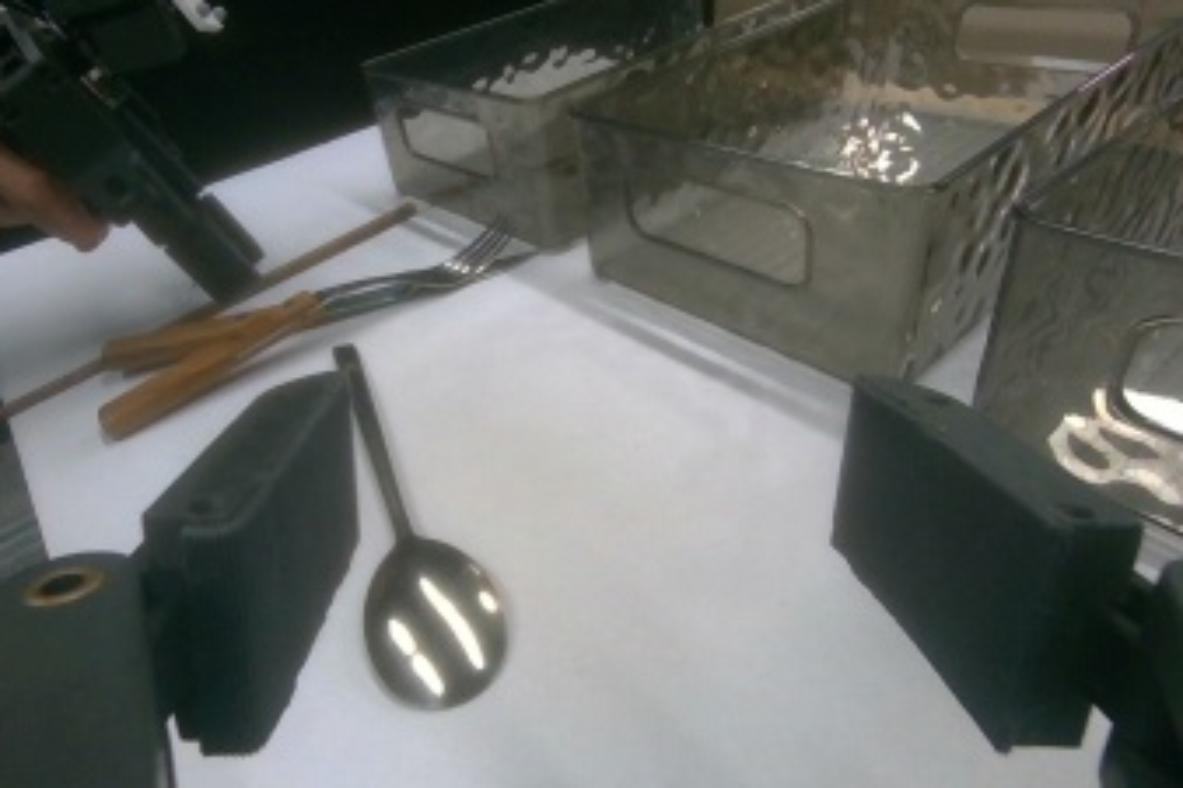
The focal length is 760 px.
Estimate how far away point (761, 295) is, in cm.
27.5
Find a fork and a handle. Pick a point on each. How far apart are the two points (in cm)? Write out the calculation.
Fork: pixel (201, 348), depth ≈ 33.5 cm
Handle: pixel (166, 394), depth ≈ 30.6 cm
Offset across the image ≈ 1.9 cm
Depth offset = 33.5 - 30.6 = 2.9 cm
Total distance = sqrt(offset across the image^2 + depth offset^2) = sqrt(1.9^2 + 2.9^2) = 3.5 cm
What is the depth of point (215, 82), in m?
1.02
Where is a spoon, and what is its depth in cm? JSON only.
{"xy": [432, 604], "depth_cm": 21.5}
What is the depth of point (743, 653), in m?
0.19
